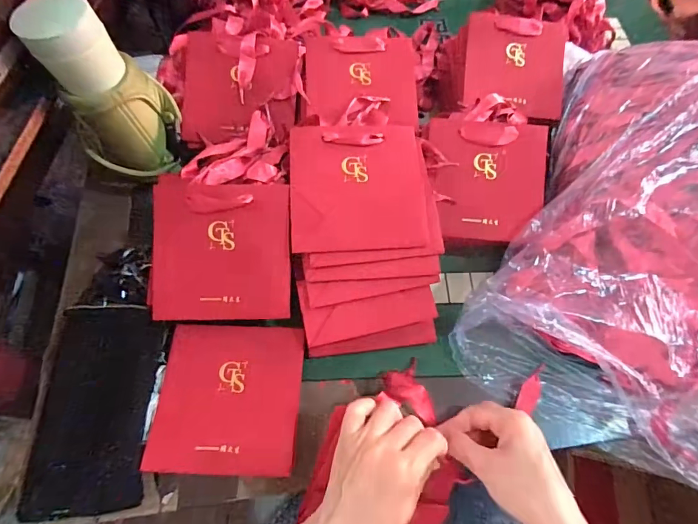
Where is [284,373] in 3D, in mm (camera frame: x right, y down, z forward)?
(-66, 115, 430)

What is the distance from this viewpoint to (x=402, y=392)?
387 mm

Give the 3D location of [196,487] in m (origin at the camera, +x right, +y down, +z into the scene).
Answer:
(-0.300, 0.442, 0.836)

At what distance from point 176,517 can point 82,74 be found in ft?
2.595

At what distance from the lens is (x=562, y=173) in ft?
1.588

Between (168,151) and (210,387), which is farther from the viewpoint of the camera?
(168,151)

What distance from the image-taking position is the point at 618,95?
1.563 feet

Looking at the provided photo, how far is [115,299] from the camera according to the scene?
48.1 centimetres

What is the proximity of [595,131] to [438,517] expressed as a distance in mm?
465

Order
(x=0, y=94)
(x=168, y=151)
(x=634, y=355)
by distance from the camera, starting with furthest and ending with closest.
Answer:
(x=168, y=151) > (x=634, y=355) > (x=0, y=94)

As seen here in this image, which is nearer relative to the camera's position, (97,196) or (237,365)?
(237,365)

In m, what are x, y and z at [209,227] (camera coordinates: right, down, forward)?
(-0.144, -0.037, 0.424)

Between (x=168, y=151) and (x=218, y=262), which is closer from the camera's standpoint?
(x=218, y=262)

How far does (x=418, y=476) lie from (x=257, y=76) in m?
0.474

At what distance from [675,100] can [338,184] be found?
1.280 ft

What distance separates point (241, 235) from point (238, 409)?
0.176 m

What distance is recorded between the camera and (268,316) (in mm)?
431

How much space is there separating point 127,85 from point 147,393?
0.324 meters

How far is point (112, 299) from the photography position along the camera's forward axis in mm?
479

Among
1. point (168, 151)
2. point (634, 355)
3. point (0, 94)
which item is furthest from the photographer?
point (168, 151)

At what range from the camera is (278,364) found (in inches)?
17.03

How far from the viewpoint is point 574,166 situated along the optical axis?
47.1 cm

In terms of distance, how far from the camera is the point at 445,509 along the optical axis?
1.321 ft
